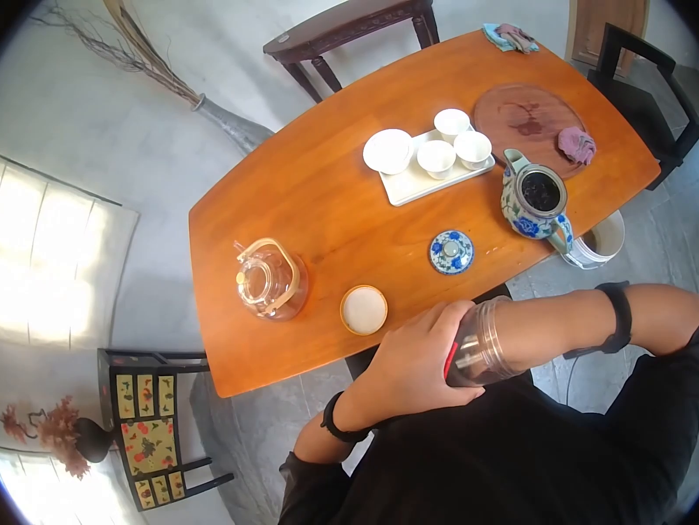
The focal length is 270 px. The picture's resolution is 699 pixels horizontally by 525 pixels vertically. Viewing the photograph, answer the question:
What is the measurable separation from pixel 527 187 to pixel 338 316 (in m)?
0.389

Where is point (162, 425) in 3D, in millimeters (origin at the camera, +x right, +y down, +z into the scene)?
(-1028, 872, 988)

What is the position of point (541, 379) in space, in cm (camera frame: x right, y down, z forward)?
(82.8, 50.2, 85.6)

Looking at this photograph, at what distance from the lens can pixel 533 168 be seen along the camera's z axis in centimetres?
30.5

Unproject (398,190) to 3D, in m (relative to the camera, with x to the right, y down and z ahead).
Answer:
(0.086, -0.127, 0.459)

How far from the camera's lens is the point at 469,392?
0.226 meters

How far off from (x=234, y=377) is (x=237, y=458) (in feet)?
4.978

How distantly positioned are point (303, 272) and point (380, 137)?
0.278 m

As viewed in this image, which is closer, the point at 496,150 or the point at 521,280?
the point at 496,150

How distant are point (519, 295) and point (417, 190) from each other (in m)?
0.833

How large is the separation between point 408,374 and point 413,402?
3.0cm

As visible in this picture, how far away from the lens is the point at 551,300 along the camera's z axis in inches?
7.56

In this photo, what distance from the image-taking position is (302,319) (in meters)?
0.514

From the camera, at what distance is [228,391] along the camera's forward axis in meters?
0.551

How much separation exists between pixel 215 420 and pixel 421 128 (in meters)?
2.101

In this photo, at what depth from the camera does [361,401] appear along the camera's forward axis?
0.775ft

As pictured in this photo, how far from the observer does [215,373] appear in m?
0.577

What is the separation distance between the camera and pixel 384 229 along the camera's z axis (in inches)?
18.49

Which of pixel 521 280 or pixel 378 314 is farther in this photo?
pixel 521 280

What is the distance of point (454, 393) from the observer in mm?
224

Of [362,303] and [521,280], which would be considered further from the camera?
[521,280]
